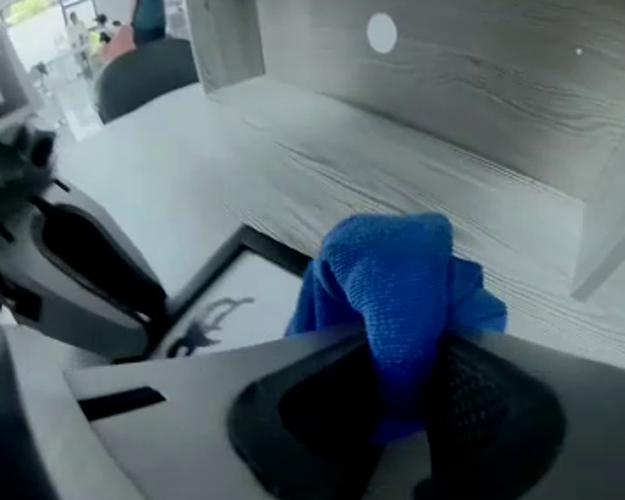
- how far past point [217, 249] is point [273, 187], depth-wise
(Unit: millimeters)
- 36 millimeters
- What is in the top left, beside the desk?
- It looks like the curved back of a dark chair.
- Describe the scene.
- A gripper with dark fingertips is at a pale wood-grain surface with upright panels, with a bunched blue cloth at its fingers. A dark-framed white item with a dark shape on it lies to the left, next to some grey and black equipment. A dark chair and a bright room with people are in the background.
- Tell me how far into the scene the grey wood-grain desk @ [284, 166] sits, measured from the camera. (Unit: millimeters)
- 283 millimeters
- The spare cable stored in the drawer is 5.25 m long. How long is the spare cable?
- The spare cable is 5.25 m long.
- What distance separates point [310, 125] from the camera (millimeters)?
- 333 millimeters
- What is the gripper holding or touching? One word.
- Cloth
